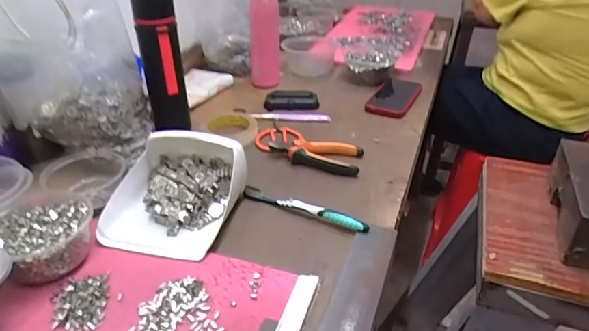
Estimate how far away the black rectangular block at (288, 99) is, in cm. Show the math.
Opposite edges: (264, 101), (318, 99)
True span ≈ 10.9 cm
Span in pixels = √((318 - 264)² + (101 - 99)²) = 54 px
Focal length ≈ 440 px
Distance from the camera = focal length × true span / span in pixels = 440 × 10.9 / 54 = 88.8 cm
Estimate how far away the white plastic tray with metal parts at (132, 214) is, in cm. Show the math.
Opposite edges: (209, 133), (139, 253)
True span ≈ 18.2 cm
Span in pixels = √((209 - 139)² + (253 - 133)²) = 139 px
Distance from the camera = focal length × true span / span in pixels = 440 × 18.2 / 139 = 57.6 cm
